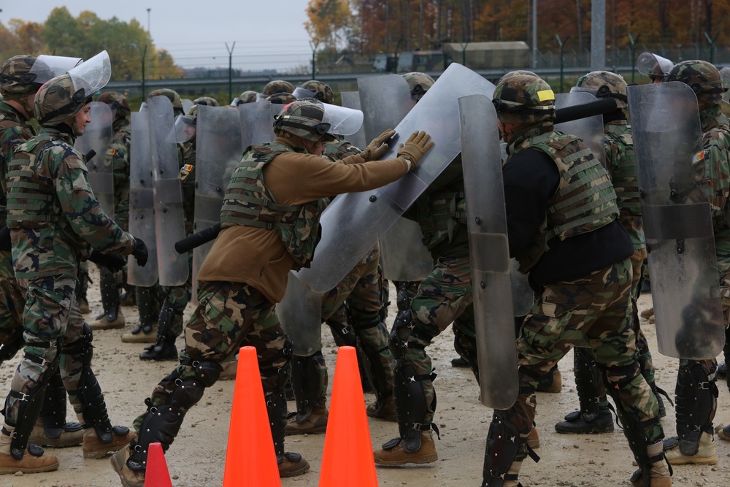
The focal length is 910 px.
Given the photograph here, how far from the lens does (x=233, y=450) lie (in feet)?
13.2

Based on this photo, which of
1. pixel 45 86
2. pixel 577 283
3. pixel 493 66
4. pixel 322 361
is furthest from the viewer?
pixel 493 66

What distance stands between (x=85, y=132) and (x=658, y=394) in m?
5.85

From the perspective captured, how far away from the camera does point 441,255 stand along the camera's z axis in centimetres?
529

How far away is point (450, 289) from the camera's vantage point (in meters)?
5.09

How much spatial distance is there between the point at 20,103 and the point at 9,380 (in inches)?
105

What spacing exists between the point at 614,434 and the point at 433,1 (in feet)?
167

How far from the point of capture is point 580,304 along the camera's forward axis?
4.27 metres

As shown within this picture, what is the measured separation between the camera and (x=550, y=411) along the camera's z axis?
21.0 feet

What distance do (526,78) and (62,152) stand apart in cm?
253

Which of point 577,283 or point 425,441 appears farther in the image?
point 425,441

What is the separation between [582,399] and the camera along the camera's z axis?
5.93 metres

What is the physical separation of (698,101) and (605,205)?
5.20 ft

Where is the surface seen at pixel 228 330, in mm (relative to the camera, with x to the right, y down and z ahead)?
(-698, 443, 4637)

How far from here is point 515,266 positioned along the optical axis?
5281 millimetres

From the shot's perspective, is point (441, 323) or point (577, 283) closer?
point (577, 283)

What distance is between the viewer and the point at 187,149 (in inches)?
306

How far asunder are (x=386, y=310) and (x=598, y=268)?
3996 mm

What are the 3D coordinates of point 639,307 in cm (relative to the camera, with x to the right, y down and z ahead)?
(309, 72, 1024)

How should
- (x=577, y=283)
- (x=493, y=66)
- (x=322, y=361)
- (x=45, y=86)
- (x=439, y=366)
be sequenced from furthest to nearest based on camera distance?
(x=493, y=66) > (x=439, y=366) > (x=322, y=361) > (x=45, y=86) > (x=577, y=283)

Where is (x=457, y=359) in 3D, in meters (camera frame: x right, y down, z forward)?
(0.80, 1.00, 7.85)

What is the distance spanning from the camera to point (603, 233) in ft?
14.1

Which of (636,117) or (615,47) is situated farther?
(615,47)
